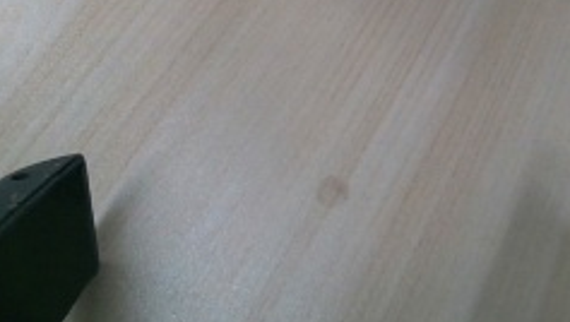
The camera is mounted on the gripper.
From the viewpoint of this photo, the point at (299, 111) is 11.1 cm away.
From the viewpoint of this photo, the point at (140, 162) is 10.6 cm away.
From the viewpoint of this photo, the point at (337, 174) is 10.5 cm away.
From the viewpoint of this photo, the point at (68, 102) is 11.3 cm away.
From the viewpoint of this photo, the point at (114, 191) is 10.4 cm away.
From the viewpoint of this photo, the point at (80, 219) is 8.1 cm away.
